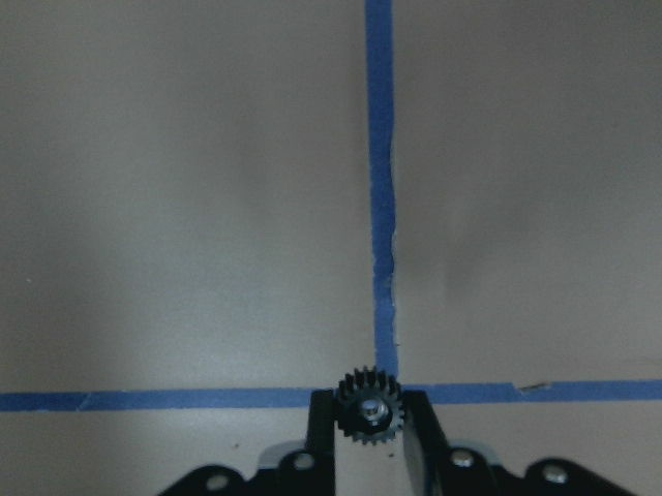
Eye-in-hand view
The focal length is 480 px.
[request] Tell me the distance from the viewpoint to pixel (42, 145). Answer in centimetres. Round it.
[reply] around 20 cm
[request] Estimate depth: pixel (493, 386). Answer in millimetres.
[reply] around 212 mm
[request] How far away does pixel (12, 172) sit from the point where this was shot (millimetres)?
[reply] around 200 mm
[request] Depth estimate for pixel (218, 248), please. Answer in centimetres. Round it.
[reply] around 20 cm
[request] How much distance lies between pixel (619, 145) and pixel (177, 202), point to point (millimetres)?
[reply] around 177 mm
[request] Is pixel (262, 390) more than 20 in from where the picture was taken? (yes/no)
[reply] no
